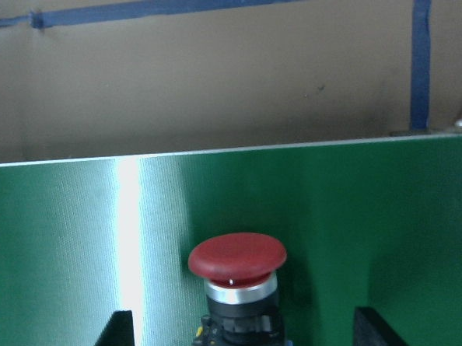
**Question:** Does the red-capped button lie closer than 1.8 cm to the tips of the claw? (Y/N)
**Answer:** N

